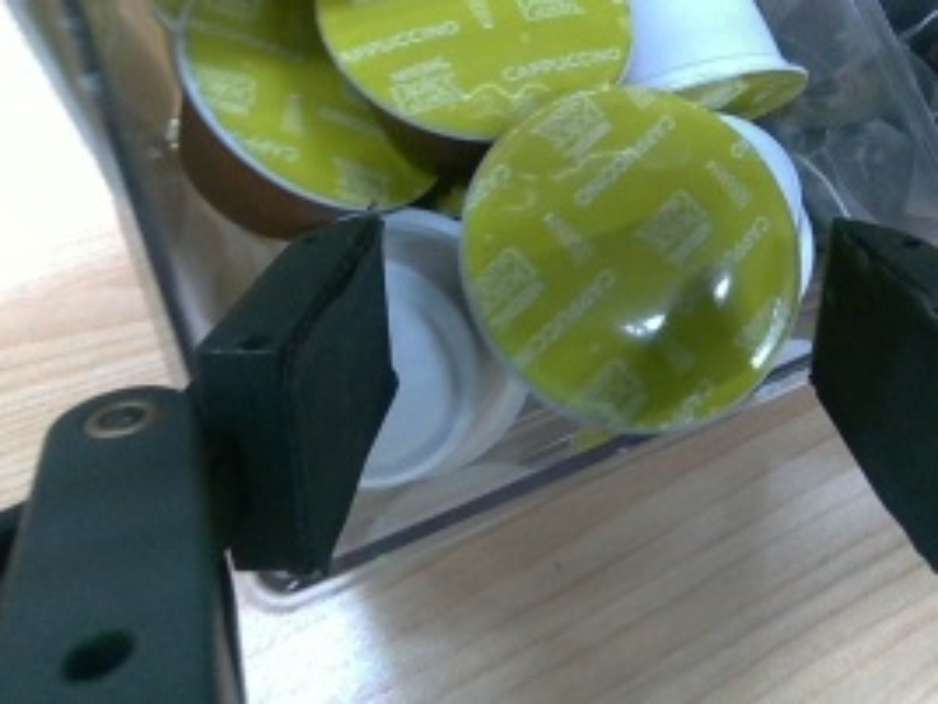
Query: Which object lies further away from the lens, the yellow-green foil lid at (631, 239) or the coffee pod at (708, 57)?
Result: the coffee pod
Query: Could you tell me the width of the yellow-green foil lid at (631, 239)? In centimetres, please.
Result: 5.1 cm
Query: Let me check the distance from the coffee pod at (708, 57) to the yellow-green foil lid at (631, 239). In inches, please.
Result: 1.9 in
